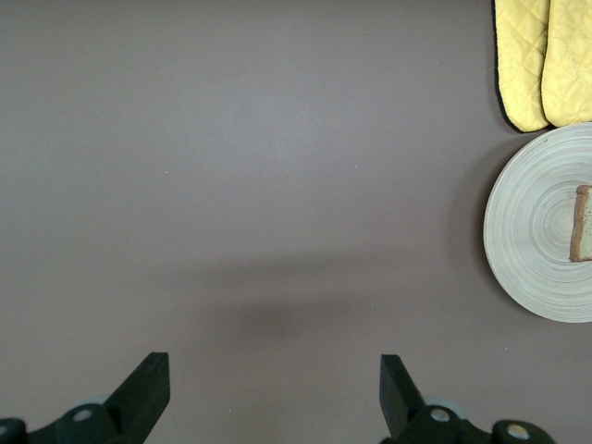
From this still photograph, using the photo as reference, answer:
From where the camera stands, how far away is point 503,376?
22.97 inches

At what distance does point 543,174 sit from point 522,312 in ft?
0.723

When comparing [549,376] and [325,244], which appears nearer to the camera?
[325,244]

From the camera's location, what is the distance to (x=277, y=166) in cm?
53.1

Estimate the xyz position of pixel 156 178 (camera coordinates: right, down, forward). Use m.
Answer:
(-0.209, -0.069, 0.527)

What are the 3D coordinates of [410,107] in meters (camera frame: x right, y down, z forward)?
(0.165, -0.176, 0.530)

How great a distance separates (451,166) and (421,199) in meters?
0.068

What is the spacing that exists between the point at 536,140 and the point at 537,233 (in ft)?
0.461

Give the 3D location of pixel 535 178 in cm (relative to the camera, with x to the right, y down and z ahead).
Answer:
(35.3, -7.0, 53.1)

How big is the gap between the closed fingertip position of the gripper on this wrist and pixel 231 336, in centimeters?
41.8

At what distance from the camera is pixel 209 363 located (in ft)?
1.839

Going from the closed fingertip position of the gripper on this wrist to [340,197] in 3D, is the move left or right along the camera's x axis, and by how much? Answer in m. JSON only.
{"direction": "right", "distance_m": 0.073}

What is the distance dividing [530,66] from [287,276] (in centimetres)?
46.9

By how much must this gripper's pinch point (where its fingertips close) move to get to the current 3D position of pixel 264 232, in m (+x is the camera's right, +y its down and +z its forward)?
(-0.042, -0.052, 0.376)

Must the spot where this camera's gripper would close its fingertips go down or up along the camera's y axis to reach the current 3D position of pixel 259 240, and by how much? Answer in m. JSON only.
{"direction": "up", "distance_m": 0.040}

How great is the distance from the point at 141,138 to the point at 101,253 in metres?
0.184

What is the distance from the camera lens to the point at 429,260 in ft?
1.829

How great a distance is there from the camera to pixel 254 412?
0.573m

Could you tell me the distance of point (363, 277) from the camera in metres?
0.555

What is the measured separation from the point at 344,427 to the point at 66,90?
2.193 feet

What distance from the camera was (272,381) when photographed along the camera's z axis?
0.568 m

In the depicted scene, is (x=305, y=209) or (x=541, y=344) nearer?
(x=305, y=209)

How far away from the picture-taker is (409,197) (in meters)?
0.545

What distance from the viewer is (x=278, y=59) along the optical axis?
51.5cm

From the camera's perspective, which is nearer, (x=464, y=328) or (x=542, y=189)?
(x=542, y=189)
